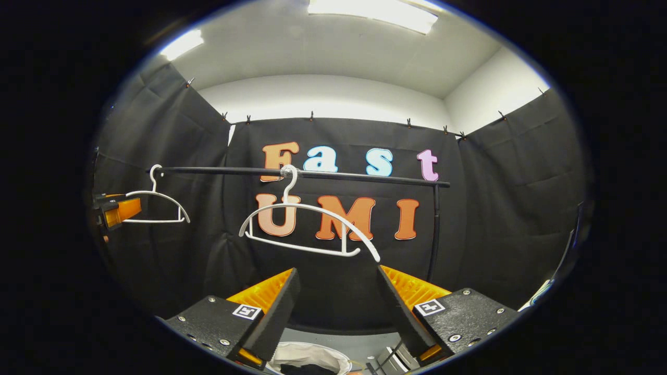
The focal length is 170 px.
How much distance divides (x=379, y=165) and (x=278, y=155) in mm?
761

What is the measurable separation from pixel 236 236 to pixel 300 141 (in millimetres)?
974

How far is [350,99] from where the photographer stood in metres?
2.082

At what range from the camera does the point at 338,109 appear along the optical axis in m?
2.034

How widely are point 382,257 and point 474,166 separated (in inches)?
47.63

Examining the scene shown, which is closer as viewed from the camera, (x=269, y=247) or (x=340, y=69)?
(x=269, y=247)

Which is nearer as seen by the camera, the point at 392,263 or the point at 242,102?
the point at 392,263

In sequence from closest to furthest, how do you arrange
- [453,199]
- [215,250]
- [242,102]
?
[215,250]
[453,199]
[242,102]

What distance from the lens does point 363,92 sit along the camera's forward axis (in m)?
2.134

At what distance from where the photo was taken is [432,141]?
4.191 ft

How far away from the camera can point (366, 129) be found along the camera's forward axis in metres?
1.266

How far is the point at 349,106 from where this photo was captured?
2.055 m

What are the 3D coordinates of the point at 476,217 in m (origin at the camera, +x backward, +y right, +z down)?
(-1.004, 1.168, 0.243)

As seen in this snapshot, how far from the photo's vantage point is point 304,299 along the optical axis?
3.263 feet

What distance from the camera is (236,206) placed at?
1.113 meters

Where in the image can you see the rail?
(302,174)

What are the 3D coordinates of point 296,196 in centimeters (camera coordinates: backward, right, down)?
(-111.7, -26.4, 3.9)

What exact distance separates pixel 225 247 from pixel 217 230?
163mm
